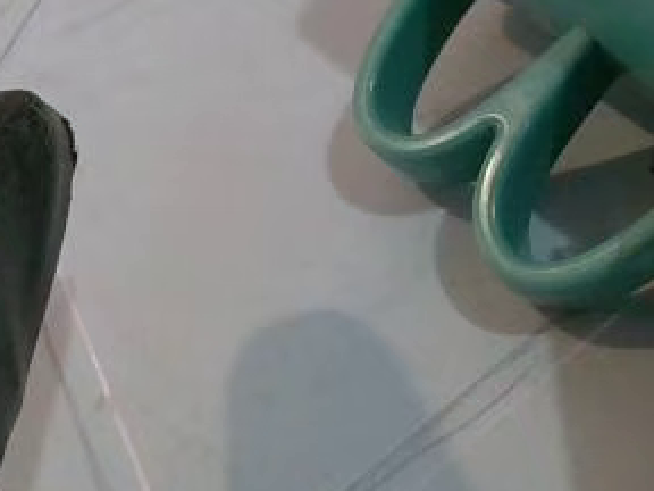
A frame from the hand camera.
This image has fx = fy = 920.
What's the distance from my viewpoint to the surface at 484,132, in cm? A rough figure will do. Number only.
12
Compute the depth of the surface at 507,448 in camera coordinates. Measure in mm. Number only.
114
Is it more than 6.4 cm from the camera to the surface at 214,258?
Yes
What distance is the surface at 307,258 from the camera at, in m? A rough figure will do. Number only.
0.13
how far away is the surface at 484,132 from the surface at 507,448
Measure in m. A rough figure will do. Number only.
0.04
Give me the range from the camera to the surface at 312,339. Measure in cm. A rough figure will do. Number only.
13
